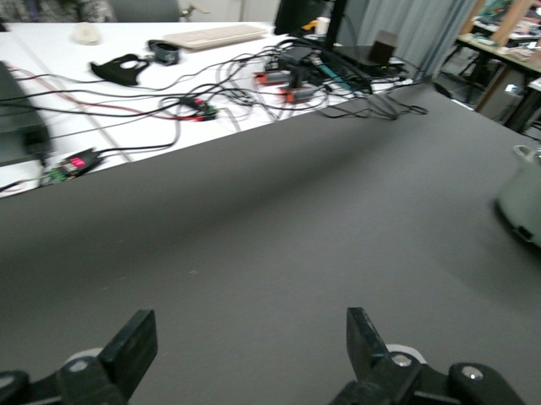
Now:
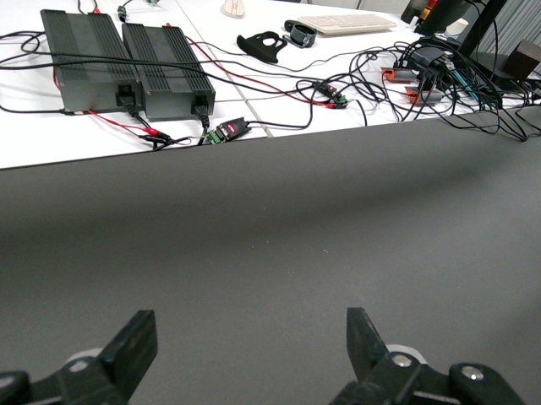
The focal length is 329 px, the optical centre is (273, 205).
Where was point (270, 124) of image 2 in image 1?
[130, 149]
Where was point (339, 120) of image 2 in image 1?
[209, 131]
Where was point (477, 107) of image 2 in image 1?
[350, 95]
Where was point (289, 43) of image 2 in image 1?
[154, 63]
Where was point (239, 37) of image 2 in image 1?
[91, 64]
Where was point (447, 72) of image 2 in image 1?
[315, 68]
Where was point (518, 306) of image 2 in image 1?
[402, 277]
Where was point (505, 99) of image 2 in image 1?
[376, 85]
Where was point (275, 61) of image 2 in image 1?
[135, 83]
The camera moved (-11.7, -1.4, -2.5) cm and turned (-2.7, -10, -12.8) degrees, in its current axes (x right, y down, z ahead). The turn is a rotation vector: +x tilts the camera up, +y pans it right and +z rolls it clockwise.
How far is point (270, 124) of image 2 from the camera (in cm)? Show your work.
Match in image 1: (130, 149)
Lens distortion: small
Corrected for the turn = (130, 149) rotated by (2.7, 10, 12.8) degrees = (209, 114)
Parallax in x = 209 − 270 = -61 px
Pixels from centre = 209 − 273 = -64 px
Depth = (focal length × move right − pixels from centre × move ahead) ÷ parallax = (329 × (-11.7) − (-64) × (-2.5)) ÷ (-61) = (-3849.3 − 160) ÷ (-61) = -4009.3 ÷ (-61) = 65.7 cm
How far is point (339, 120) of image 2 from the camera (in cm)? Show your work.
Match in image 1: (209, 131)
Lens distortion: small
Corrected for the turn = (209, 131) rotated by (2.7, 10, 12.8) degrees = (286, 110)
Parallax in x = 286 − 339 = -53 px
Pixels from centre = 286 − 273 = 13 px
Depth = (focal length × move right − pixels from centre × move ahead) ÷ parallax = (329 × (-11.7) − 13 × (-2.5)) ÷ (-53) = (-3849.3 − (-32.5)) ÷ (-53) = -3816.8 ÷ (-53) = 72.0 cm
